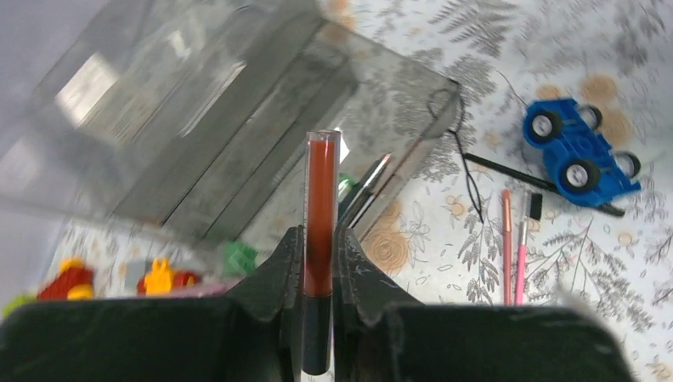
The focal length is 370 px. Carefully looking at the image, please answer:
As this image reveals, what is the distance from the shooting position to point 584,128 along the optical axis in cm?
30.2

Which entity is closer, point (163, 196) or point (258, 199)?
point (163, 196)

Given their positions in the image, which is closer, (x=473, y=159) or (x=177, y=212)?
(x=177, y=212)

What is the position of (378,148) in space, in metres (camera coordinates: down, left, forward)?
(-0.045, -0.044, 0.389)

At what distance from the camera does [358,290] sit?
82mm

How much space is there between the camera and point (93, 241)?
0.489m

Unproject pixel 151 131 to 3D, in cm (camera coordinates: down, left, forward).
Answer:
(-4.5, 13.9, 26.9)

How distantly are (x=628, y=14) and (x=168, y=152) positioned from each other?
42.9 centimetres

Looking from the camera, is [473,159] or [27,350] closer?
[27,350]

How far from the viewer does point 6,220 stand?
18.56 inches

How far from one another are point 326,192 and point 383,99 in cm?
29.5

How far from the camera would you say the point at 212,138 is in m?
0.295

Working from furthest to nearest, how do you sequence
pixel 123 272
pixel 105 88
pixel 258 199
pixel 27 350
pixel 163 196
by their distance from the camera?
1. pixel 123 272
2. pixel 258 199
3. pixel 105 88
4. pixel 163 196
5. pixel 27 350

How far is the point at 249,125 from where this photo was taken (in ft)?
1.057

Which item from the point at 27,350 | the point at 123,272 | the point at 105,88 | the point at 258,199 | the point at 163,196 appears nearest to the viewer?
the point at 27,350

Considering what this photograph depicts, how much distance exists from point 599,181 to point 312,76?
25.3 cm

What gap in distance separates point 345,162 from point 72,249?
0.408 meters

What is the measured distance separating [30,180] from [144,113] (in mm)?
170

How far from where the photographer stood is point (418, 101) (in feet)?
1.280

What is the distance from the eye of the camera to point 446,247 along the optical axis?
337 millimetres

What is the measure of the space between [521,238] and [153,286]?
0.359 metres

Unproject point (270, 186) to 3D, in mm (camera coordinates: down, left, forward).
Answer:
(-5, 72, 399)

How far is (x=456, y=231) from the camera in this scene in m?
0.338
